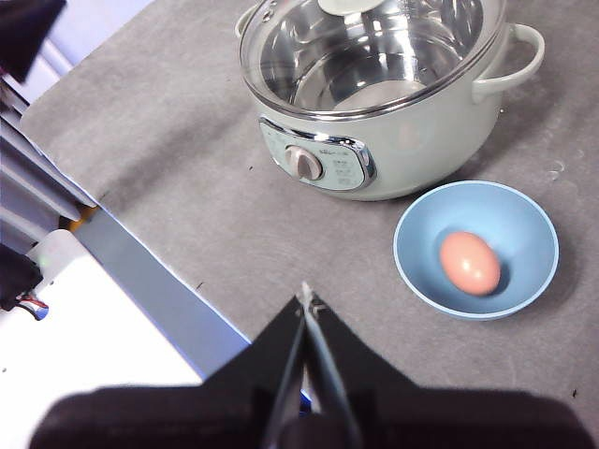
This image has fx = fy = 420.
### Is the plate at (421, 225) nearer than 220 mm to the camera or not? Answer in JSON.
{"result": false}

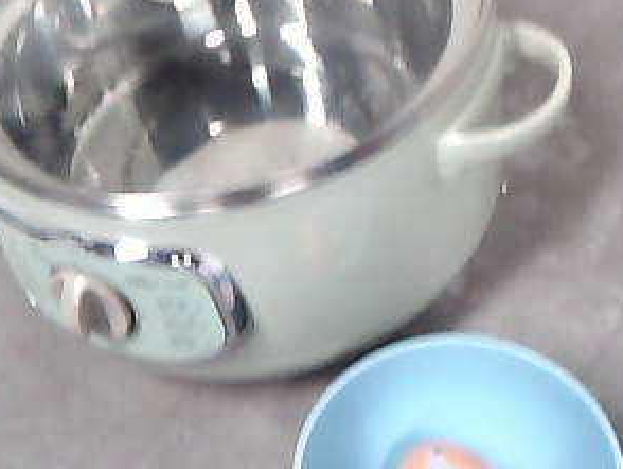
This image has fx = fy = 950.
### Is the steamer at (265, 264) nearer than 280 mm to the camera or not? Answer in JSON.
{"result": false}

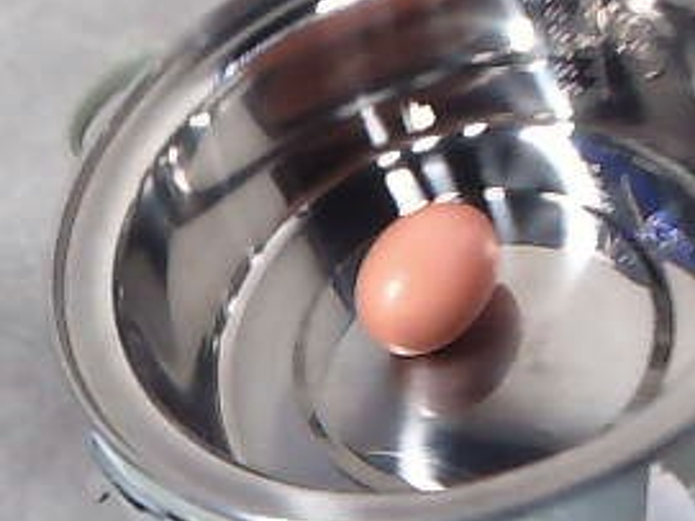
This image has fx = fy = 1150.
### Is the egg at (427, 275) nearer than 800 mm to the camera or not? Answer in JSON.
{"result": true}

